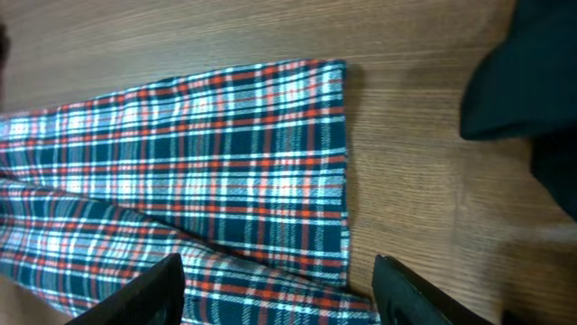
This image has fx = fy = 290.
**Question:** fingertips to the black garment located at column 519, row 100 under 50 mm?
A. Yes
B. No
**Answer:** B. No

